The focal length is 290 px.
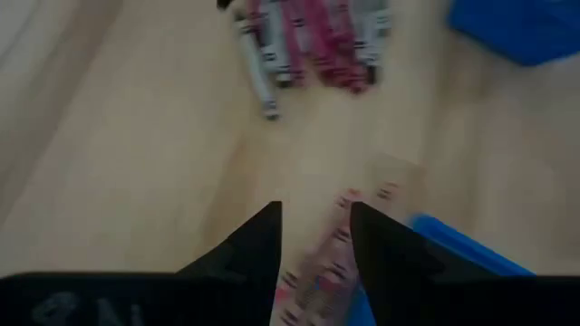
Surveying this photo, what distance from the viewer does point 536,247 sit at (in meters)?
0.22

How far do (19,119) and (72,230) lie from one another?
7.9 centimetres

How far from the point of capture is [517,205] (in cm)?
22.8

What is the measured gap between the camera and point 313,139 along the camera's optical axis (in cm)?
21.1

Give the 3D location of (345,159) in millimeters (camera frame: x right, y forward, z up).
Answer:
(39, 212, 4)

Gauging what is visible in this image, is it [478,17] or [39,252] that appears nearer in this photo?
[39,252]

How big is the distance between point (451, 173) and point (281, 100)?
14.1cm

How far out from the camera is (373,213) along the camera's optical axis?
0.308 feet

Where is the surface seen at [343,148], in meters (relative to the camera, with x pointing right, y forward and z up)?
(0.037, 0.214, 0.013)

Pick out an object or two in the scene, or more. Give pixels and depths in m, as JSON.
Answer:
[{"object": "pink crayon", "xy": [339, 252], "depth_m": 0.191}]

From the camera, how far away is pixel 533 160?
0.24 meters

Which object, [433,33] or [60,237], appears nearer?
[60,237]

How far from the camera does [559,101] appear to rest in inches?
10.09

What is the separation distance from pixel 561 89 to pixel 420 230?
226mm

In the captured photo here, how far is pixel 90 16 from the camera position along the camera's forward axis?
0.666ft

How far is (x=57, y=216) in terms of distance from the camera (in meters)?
0.17

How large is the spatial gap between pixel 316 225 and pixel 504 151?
16.8cm

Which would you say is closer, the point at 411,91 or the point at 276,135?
the point at 276,135
